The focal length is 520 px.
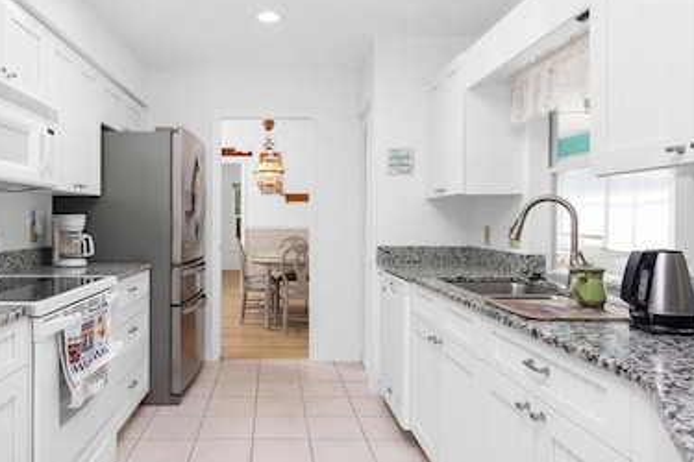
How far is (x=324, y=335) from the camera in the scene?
4.32m

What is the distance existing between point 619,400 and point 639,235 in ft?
4.25

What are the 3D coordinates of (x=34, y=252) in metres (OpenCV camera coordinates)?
(-1.83, 0.12, 2.84)

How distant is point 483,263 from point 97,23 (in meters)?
2.82

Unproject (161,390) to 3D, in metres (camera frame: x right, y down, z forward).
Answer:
(-1.18, 1.01, 3.19)

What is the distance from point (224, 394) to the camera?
3464 mm

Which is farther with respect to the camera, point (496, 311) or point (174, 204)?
point (174, 204)

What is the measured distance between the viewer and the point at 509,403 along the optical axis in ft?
5.57

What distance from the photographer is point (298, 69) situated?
4.23 metres

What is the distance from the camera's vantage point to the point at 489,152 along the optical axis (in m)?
3.07

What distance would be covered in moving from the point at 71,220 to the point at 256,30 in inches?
66.5

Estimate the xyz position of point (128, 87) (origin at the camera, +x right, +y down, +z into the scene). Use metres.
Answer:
(-1.59, -1.04, 3.59)

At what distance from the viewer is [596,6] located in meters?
1.75

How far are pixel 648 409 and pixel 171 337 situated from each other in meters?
2.72

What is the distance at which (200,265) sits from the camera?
3.76 m

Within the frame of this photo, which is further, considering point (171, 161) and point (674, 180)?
point (171, 161)

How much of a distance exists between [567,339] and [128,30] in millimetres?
3140

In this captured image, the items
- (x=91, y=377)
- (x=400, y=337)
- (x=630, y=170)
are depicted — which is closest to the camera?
(x=630, y=170)

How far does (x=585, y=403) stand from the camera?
1.32 m

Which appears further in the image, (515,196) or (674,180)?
(515,196)

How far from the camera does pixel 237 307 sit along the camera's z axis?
22.5 feet

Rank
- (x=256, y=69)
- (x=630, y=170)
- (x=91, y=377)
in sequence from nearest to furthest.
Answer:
(x=630, y=170), (x=91, y=377), (x=256, y=69)

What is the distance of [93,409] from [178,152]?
5.42 ft
